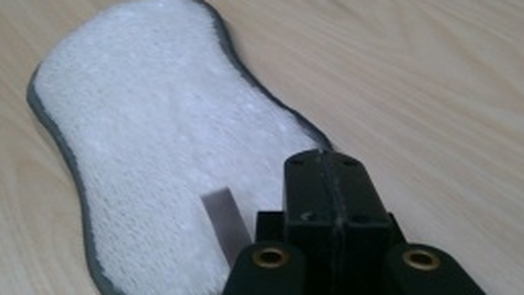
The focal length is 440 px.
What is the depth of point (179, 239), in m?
0.161
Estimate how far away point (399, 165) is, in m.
0.174
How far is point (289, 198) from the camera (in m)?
0.084
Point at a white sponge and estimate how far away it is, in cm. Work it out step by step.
Position in the image: (167, 125)
Opposite edges: (84, 217), (248, 74)
Apparent size = √((248 − 84)² + (217 − 74)²) = 218 px
True size ≈ 9.1 cm
Distance = focal length × true size ÷ apparent size = 440 × 9.1 ÷ 218 = 18.4 cm
